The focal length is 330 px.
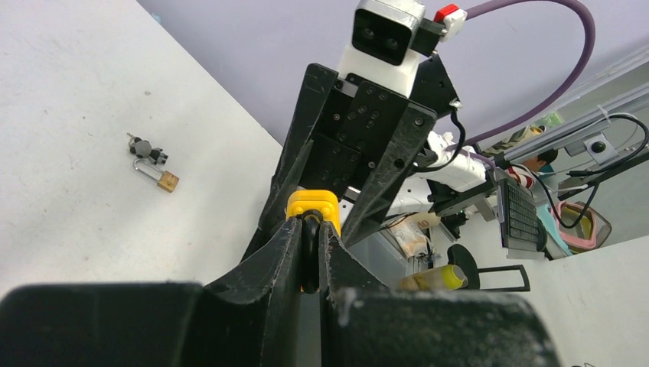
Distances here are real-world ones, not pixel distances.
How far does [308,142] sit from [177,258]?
0.38 metres

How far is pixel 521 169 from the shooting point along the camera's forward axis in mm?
736

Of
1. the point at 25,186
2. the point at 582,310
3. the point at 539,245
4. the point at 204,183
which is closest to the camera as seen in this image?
the point at 25,186

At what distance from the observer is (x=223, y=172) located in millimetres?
663

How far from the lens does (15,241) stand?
0.38 meters

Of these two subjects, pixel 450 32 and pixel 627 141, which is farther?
pixel 627 141

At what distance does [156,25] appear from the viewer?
70.1 centimetres

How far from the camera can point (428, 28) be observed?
216 mm

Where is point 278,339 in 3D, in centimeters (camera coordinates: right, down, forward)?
(-0.9, 3.1, 6.8)

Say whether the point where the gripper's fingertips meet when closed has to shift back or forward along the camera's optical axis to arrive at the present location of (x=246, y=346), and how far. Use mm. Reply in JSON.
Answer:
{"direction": "back", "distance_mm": 96}

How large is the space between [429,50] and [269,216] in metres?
0.16

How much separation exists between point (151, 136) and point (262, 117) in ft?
1.08

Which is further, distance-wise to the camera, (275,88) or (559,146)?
(275,88)

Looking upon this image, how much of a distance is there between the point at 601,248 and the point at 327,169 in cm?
272.4

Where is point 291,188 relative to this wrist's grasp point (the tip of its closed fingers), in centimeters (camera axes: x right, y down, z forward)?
(-1.6, -1.6, 8.0)

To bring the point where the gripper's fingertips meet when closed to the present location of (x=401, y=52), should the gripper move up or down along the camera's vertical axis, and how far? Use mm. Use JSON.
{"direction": "up", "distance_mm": 109}

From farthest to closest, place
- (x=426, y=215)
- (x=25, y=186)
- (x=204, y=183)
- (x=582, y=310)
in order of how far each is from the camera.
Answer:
(x=582, y=310) > (x=426, y=215) > (x=204, y=183) > (x=25, y=186)

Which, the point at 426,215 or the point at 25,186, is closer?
the point at 25,186

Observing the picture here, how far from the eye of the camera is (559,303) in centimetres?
210.3

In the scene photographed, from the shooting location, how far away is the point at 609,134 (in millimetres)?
645

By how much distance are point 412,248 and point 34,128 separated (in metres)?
0.97

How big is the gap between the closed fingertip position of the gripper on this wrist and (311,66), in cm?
13.2

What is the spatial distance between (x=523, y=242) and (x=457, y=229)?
0.81m

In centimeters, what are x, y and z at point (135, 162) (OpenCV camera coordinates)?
(-30.1, -4.1, 52.8)

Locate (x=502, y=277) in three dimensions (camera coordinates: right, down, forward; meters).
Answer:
(1.159, 0.577, 2.118)

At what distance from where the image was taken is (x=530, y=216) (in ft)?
2.74

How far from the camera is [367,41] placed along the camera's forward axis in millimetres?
230
